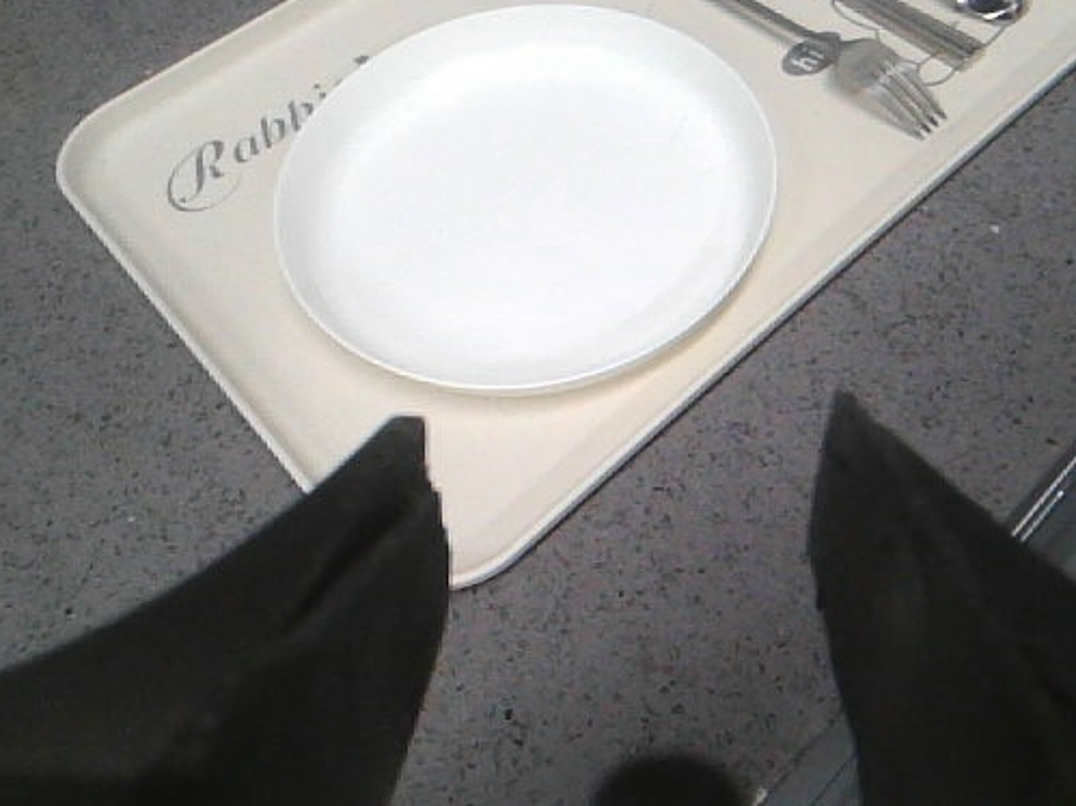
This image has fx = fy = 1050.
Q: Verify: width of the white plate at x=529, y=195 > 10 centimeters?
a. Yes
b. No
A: a
